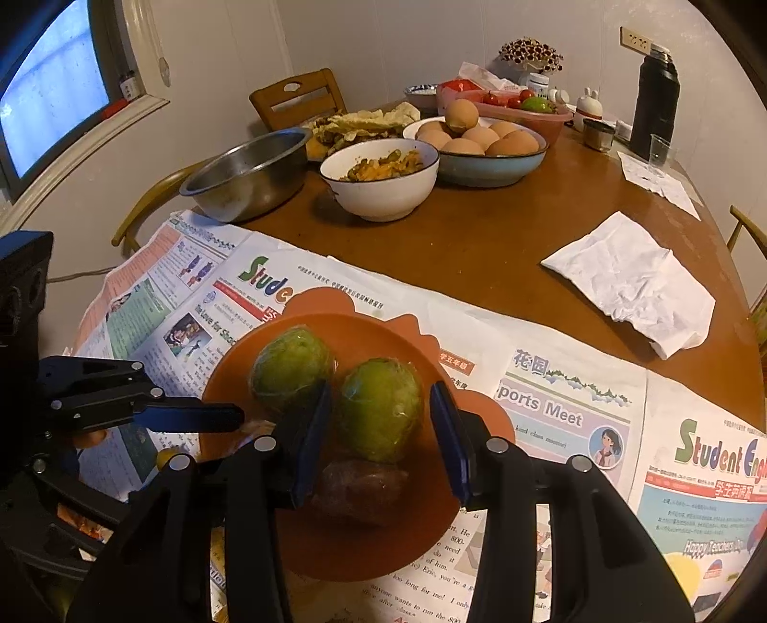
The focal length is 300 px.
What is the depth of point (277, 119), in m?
0.825
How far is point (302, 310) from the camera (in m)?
0.180
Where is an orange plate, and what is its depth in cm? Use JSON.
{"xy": [323, 550], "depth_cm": 10.3}
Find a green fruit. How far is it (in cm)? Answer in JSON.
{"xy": [382, 401], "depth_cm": 12.1}
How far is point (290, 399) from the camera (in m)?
0.135
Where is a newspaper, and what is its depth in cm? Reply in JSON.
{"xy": [203, 282], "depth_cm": 26.2}
